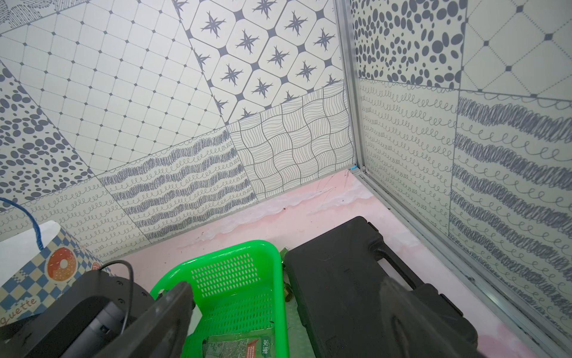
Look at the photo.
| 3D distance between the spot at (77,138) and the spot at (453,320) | 871 millimeters |
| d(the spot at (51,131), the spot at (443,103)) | 913 millimeters |
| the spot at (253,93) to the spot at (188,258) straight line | 482 millimeters |
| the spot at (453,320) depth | 245 millimeters |
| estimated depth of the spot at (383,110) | 521 millimeters |
